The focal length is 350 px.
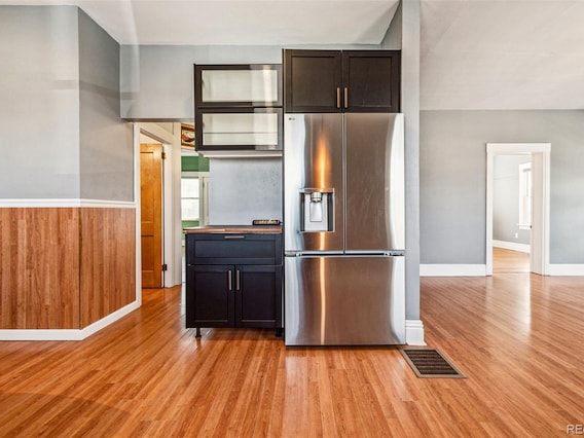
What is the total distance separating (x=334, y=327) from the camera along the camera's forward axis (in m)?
2.69

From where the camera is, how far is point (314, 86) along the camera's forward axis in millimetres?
2761

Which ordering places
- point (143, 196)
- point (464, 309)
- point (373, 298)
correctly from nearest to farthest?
point (373, 298)
point (464, 309)
point (143, 196)

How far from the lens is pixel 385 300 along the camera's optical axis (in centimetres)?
269

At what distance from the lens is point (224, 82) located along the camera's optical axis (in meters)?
3.17

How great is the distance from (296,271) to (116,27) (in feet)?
9.08

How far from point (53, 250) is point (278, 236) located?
6.06 feet

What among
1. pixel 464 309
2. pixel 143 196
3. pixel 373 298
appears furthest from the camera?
pixel 143 196

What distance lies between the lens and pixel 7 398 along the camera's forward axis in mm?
2054

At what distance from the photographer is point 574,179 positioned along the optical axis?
5.51 m

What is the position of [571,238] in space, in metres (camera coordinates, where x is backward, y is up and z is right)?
(-5.50, -0.31, 4.52)

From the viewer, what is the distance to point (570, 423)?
5.59ft

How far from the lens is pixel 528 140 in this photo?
5506 millimetres

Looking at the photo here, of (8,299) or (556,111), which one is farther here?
(556,111)

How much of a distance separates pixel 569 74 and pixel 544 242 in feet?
8.51

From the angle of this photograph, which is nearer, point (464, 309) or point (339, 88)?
point (339, 88)

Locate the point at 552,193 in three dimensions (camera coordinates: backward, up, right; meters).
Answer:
(-5.51, 0.41, 4.21)

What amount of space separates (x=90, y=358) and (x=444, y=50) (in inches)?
167

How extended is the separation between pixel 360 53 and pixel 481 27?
134cm

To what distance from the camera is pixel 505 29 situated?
3.18 meters

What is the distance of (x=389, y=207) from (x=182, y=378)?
1.87 metres

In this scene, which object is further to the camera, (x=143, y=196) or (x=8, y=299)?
(x=143, y=196)

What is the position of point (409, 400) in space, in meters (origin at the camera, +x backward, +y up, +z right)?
(-1.94, -1.02, 0.66)
